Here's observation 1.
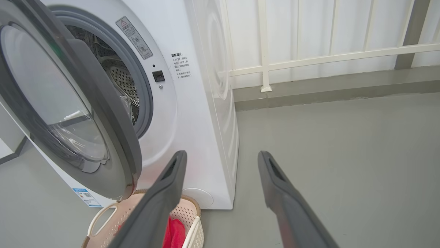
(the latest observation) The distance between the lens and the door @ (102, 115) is 23.4 cm.
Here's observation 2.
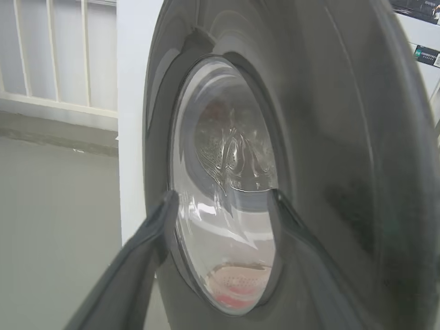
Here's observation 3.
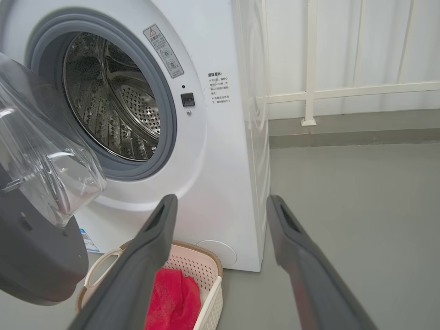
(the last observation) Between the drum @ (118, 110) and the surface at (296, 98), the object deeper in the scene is the surface at (296, 98).
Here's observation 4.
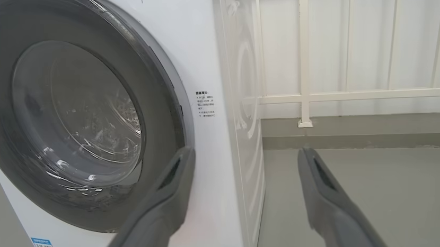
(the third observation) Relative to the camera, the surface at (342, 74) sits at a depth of 112.0 cm.
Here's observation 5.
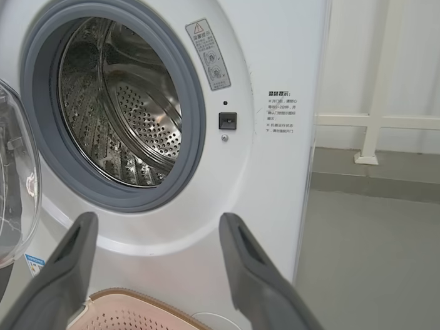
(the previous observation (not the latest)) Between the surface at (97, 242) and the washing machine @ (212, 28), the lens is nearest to the washing machine @ (212, 28).
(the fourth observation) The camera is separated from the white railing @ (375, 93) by 116.6 cm.
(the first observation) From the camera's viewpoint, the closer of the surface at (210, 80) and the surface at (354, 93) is the surface at (210, 80).
